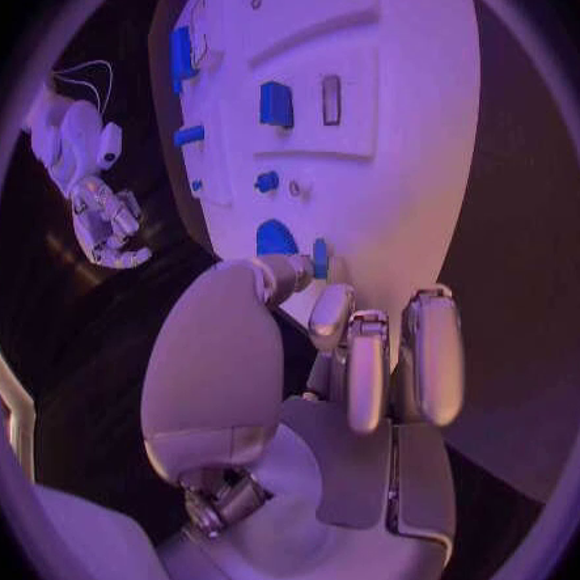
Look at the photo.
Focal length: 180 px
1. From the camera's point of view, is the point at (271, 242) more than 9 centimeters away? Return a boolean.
True
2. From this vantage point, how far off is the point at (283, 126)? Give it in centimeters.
The point at (283, 126) sits about 11.1 centimeters away.
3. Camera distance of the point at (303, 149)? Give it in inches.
Depth: 4.5 inches.
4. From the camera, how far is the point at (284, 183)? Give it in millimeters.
I'd say 145 millimeters.
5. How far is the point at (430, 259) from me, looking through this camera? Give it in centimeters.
Roughly 9.1 centimeters from the viewpoint.
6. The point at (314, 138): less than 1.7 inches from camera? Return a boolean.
False
